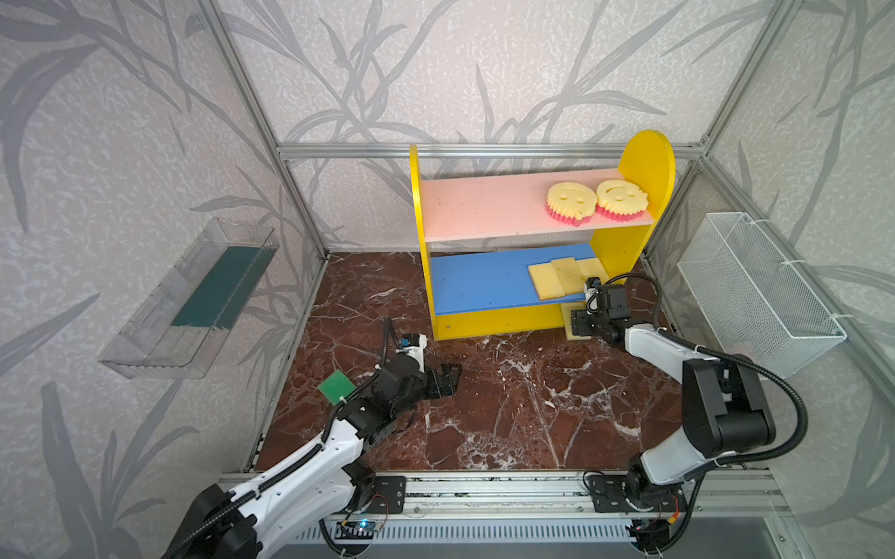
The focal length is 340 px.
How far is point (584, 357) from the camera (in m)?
0.975
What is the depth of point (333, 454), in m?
0.524
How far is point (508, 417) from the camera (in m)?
0.868
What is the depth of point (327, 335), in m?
1.020
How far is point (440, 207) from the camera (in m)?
0.754
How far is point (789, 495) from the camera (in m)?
0.740
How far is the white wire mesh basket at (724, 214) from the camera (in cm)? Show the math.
Opposite edges: (704, 215), (744, 212)
Actual size ≈ 9.7 cm
Apparent size = √((744 − 704)² + (215 − 212)²) = 40 px
Depth = focal length × actual size / apparent size = 340 × 9.7 / 40 = 82.4 cm
